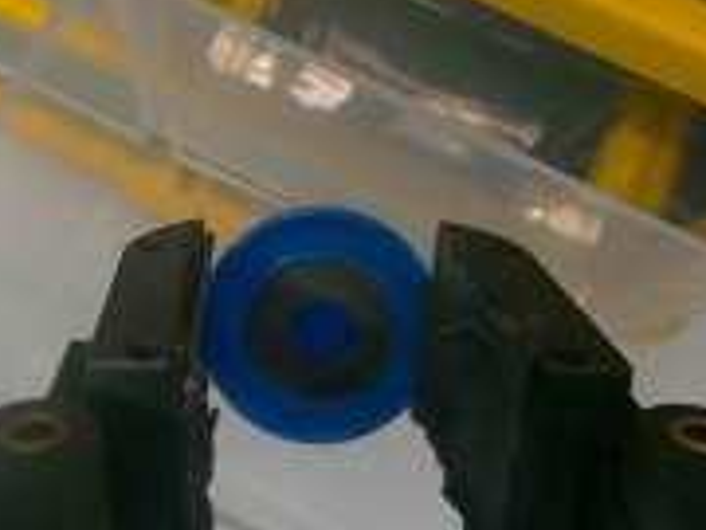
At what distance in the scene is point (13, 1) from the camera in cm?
20.9

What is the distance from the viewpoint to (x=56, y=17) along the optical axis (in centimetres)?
12.5

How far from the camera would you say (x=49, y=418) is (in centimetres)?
7.0

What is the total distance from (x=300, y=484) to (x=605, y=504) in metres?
0.243

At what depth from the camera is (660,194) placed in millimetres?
212

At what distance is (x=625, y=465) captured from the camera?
7.7cm

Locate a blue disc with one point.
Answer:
[307, 323]

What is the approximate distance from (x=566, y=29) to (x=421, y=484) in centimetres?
22.1

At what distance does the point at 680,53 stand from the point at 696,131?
8.8cm

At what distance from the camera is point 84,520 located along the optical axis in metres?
0.059

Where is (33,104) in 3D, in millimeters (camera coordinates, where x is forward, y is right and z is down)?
(128, -50, -25)

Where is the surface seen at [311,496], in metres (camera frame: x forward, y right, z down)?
(0.311, -0.016, 0.084)

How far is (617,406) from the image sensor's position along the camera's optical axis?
7.8 cm

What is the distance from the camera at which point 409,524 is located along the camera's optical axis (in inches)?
12.39

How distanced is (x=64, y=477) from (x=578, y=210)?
0.335ft
